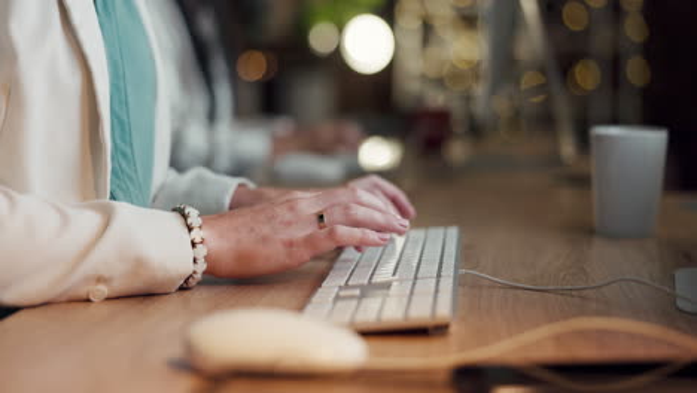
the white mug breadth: 6.6cm.
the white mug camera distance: 115.1cm.
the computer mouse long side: 11.0cm.
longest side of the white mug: 10.8cm.
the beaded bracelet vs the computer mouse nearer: The computer mouse.
